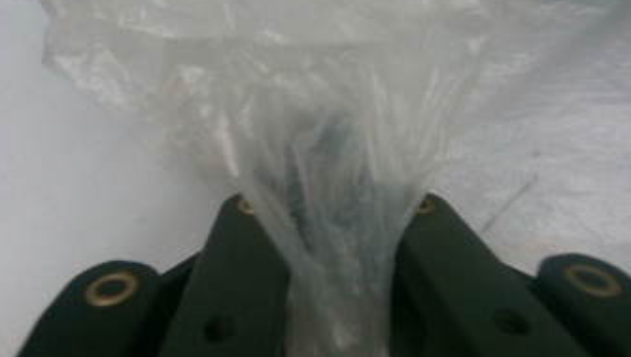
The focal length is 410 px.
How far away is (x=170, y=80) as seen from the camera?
10.8cm

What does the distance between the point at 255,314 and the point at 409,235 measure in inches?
1.24

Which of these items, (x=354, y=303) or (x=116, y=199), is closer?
(x=354, y=303)

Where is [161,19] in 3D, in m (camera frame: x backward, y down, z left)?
(-0.121, -0.048, 0.047)

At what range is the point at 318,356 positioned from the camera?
7.6cm

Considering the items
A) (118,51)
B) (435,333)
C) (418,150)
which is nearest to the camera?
(435,333)

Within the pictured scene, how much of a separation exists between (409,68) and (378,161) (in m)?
0.028

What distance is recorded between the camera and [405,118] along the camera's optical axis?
0.098m

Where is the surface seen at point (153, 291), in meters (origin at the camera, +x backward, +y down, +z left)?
(-0.060, 0.017, 0.024)

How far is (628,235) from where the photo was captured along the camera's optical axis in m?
0.099

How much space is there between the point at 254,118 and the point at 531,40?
8.5 centimetres

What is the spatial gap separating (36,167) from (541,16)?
0.158 m

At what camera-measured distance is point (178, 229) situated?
4.13 inches

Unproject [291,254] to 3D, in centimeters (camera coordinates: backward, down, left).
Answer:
(-7.4, 1.4, 0.4)

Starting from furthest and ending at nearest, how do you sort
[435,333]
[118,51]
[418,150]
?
[118,51] > [418,150] > [435,333]

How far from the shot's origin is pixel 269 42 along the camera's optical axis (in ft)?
0.366

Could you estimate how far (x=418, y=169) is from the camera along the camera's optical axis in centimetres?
9.3

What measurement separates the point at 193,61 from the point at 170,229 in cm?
4.6

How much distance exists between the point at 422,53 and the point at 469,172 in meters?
0.033

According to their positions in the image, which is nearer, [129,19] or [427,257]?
[427,257]

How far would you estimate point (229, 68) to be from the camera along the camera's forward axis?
107 mm

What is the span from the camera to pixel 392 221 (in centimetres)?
8.0

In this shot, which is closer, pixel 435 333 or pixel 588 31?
pixel 435 333
